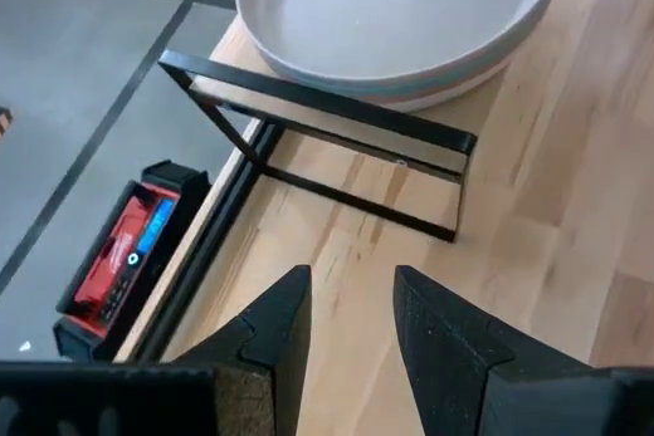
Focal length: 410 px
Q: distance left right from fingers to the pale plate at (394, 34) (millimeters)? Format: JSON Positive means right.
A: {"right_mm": 35}
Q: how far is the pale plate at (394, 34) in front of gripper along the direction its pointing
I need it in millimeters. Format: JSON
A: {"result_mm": 180}
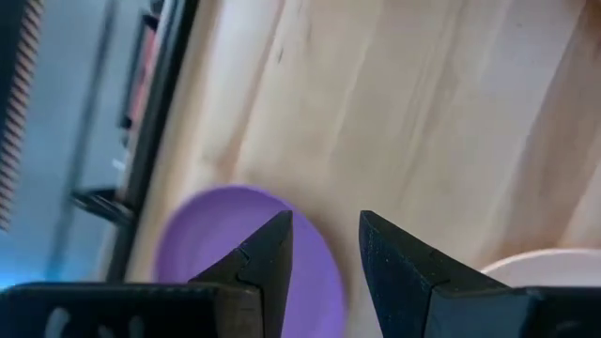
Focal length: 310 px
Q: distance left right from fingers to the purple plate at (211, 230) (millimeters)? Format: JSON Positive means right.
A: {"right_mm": -102}
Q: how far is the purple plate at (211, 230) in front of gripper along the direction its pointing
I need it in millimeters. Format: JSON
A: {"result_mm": 170}
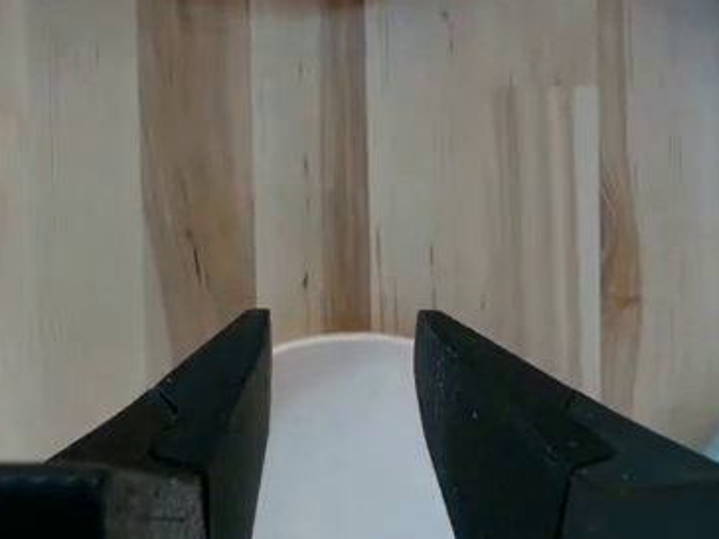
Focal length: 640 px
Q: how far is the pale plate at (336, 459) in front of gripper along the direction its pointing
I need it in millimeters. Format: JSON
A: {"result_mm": 107}
